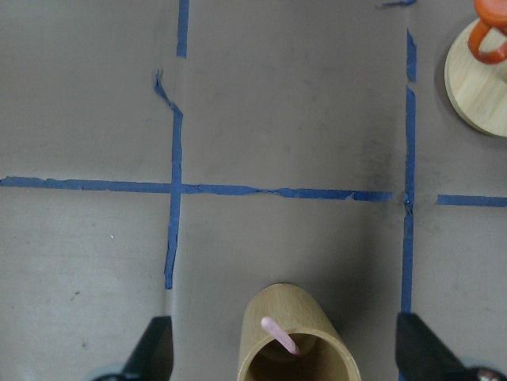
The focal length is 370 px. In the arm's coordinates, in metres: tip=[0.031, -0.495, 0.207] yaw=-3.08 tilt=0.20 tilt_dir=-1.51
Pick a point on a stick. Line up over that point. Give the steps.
Stick: at (278, 333)
Going straight down, the gripper lands at: (269, 271)
Gap right in the image ≈ 0.002 m
Gap up in the image ≈ -0.026 m
Image right, in the arm's axes = (cos(yaw), sin(yaw)) = (cos(-3.08), sin(-3.08)) = (-0.998, -0.062)
Image up, in the arm's axes = (-sin(yaw), cos(yaw)) = (0.062, -0.998)
Move = gap right × image right + gap up × image up = 0.002 × (-0.998, -0.062) + (-0.026) × (0.062, -0.998) = (-0.004, 0.026) m
Goal = tip + move = (0.031, -0.495) + (-0.004, 0.026) = (0.027, -0.469) m
Length of the move = √((-0.004)² + 0.026²) = 0.026 m
Lined up before the move (within 0.02 m)? 0.026 ≥ 0.02, so no
